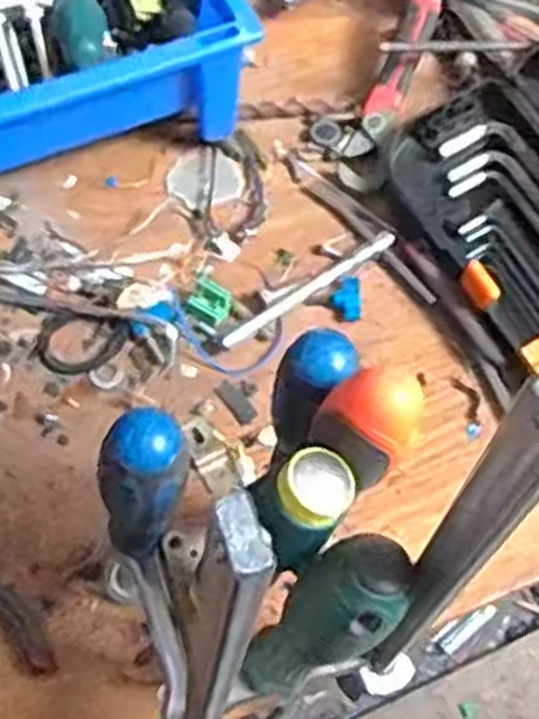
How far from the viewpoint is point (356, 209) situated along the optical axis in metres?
0.590

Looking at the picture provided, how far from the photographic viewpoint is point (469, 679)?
1143mm

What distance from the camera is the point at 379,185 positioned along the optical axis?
1.937 ft

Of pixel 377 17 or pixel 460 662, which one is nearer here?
pixel 377 17

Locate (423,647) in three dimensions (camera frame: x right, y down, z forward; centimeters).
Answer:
(19.9, 37.3, 117.7)

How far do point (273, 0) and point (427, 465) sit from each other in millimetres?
366

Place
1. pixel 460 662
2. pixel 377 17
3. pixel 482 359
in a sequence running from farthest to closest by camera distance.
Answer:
pixel 460 662 > pixel 377 17 > pixel 482 359

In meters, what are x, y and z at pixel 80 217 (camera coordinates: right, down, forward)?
(-0.118, -0.088, 0.582)

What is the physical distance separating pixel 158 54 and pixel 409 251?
184mm

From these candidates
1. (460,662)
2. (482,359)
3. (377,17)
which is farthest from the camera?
(460,662)

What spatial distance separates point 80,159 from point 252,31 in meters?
0.144

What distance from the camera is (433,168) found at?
58.2 cm

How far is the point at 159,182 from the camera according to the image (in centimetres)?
59.7

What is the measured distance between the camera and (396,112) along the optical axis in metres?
0.610

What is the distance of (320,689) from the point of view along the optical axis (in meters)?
1.176

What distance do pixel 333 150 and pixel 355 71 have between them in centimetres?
8.5

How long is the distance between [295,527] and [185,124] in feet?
1.265

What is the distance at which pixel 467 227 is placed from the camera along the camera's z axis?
56.7 centimetres

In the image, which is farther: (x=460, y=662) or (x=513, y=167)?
(x=460, y=662)

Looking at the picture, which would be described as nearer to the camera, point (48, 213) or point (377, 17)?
point (48, 213)

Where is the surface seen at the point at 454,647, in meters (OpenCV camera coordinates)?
(0.242, 0.376, 1.187)

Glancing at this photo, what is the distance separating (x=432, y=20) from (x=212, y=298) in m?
0.249

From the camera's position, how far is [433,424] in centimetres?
52.4
